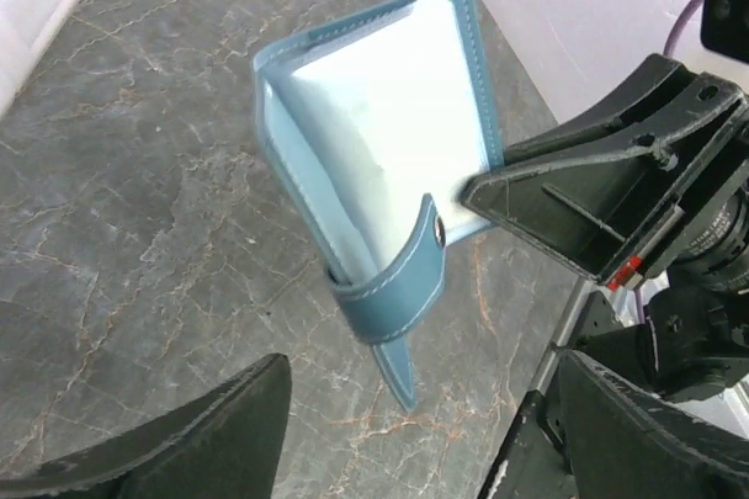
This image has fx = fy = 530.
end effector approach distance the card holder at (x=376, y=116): 79 mm.
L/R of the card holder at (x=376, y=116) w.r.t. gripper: Left.
